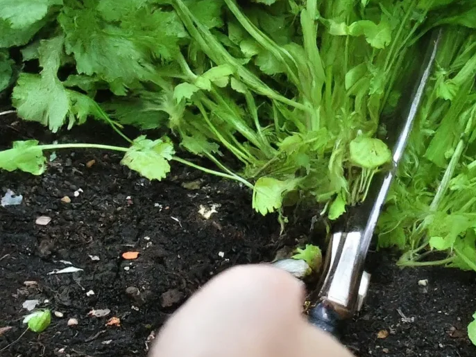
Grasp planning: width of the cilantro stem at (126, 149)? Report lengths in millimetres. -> 3 mm
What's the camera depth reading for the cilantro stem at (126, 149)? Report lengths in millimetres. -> 427 mm
